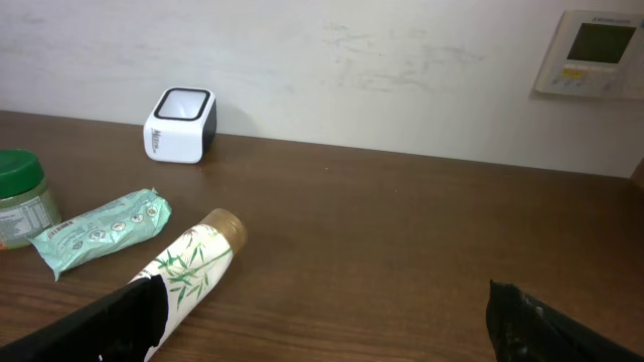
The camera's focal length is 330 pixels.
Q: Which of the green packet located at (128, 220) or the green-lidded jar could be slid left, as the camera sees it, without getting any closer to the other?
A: the green-lidded jar
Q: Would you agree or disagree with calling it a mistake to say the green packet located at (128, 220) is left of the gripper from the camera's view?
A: disagree
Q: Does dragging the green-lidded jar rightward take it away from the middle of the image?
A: no
